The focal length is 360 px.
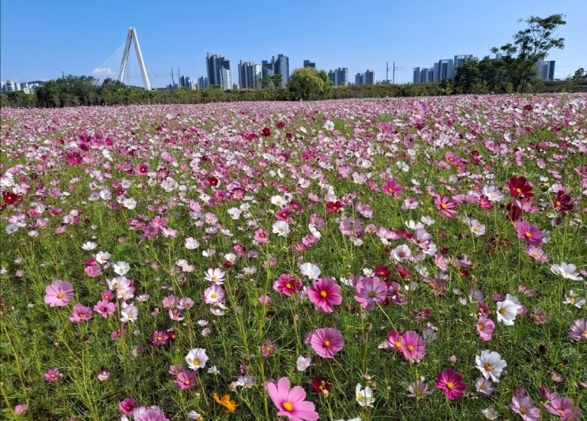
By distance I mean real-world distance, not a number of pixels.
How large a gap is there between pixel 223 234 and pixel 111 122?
6.64m

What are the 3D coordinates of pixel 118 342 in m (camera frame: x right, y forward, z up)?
(-0.70, 1.44, -0.53)

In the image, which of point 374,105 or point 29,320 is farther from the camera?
point 374,105

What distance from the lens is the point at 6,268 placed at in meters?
2.12

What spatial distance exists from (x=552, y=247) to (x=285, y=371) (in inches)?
62.5

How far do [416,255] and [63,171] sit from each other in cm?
382

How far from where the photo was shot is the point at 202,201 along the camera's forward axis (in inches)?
105

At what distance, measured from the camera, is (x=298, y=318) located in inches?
53.9

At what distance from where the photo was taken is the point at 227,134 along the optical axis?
15.6 ft

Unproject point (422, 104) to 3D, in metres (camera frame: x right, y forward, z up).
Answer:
(0.80, 2.26, 0.66)

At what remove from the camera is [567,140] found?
11.1 ft

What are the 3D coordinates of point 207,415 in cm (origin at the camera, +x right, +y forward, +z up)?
(-27, 115, -66)

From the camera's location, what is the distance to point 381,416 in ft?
3.68

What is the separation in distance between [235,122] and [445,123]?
3769mm

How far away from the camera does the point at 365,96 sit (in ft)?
84.1

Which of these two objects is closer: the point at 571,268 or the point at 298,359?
the point at 298,359

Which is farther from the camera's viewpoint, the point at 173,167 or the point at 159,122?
the point at 159,122

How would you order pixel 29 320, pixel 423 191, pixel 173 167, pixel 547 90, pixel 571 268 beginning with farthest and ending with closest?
pixel 547 90
pixel 173 167
pixel 423 191
pixel 29 320
pixel 571 268

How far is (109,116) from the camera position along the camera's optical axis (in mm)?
8953

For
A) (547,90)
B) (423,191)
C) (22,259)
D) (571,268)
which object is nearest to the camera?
(571,268)

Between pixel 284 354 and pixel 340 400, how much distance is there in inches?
10.3

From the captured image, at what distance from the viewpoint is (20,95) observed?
66.6 ft

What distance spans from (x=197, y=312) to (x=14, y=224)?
1.45m
